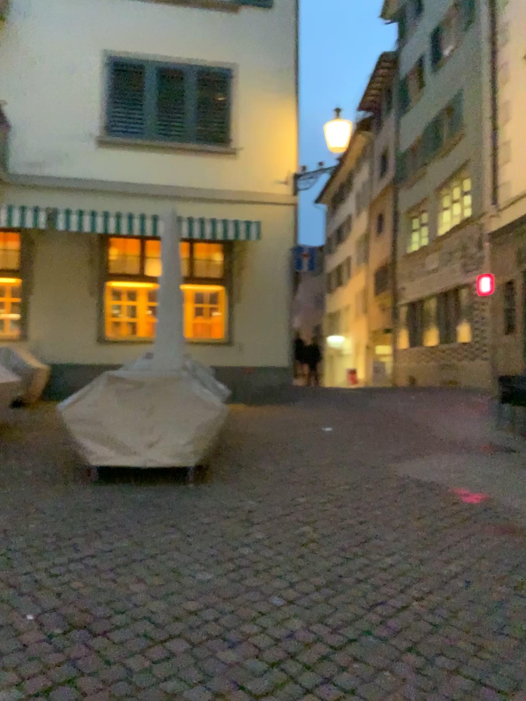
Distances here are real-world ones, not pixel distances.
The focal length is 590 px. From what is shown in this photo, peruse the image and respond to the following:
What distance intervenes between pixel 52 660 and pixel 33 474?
2.61 metres

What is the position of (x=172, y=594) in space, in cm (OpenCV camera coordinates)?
(-45, 126, 295)

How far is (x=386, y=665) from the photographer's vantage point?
7.99 feet

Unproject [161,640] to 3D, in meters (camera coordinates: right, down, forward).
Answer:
(-0.43, 1.28, 2.53)

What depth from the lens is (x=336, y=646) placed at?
8.38ft

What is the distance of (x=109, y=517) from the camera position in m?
3.98

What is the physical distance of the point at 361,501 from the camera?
468 cm

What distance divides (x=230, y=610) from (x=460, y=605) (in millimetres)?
1181

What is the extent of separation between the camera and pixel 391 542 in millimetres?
3836

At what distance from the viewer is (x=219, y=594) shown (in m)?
2.98

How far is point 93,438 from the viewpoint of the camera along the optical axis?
4770 millimetres

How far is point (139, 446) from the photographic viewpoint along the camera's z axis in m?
4.83

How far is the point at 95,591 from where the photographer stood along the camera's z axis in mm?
2924

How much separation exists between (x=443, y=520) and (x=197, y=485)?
1958 mm

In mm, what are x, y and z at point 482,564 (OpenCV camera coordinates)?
(1337, 1344, 3568)
